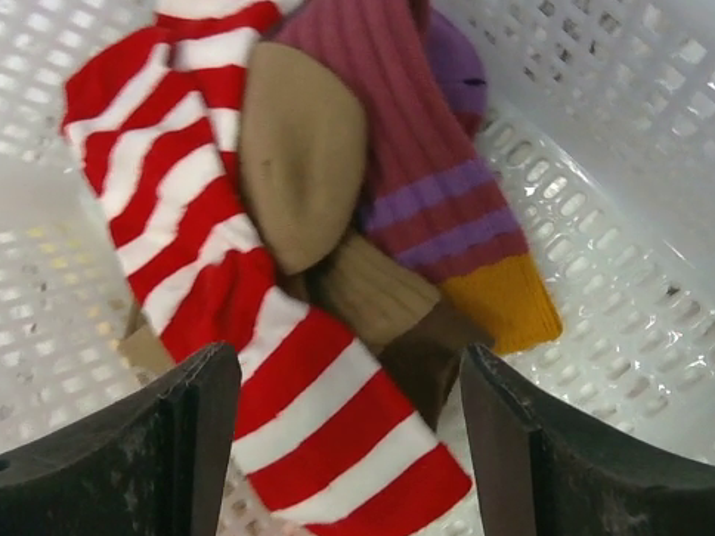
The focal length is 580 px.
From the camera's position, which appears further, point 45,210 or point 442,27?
point 45,210

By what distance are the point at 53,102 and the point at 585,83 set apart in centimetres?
23.0

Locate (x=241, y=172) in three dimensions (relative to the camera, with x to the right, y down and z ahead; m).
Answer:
(-0.041, -0.034, 0.209)

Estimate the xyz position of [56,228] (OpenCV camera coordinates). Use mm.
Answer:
(-152, -20, 294)

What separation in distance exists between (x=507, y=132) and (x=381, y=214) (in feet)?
0.23

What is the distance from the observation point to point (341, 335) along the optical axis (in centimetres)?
19.6

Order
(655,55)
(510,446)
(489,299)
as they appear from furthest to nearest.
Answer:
(489,299), (655,55), (510,446)

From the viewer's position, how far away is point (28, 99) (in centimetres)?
26.2

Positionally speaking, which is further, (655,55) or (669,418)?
(669,418)

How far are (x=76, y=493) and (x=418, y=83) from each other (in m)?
0.16

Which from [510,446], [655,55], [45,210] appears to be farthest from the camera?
[45,210]

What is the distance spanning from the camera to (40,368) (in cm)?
23.8

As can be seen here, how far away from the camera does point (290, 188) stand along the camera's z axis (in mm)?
192

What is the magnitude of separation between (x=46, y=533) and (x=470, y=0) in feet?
0.67

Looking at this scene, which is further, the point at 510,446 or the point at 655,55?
the point at 655,55

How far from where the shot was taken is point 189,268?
228mm

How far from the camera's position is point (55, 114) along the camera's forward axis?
27.4cm

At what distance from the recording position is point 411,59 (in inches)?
7.35

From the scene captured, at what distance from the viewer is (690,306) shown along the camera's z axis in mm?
207

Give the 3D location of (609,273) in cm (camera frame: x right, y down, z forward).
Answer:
(9.6, 0.2, 21.7)

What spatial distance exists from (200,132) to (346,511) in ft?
0.48

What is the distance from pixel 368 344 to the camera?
0.20 metres

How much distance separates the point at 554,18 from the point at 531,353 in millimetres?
123
